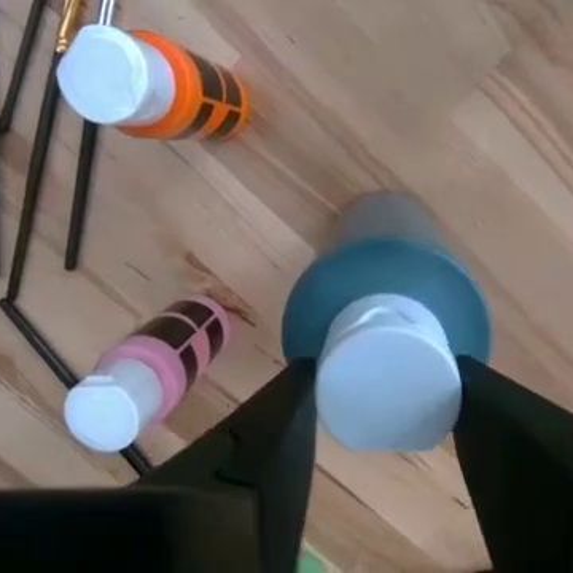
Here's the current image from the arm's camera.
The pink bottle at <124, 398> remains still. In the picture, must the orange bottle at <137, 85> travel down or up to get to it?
down
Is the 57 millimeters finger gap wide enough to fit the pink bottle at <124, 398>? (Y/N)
Y
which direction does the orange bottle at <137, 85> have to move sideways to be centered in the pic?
right
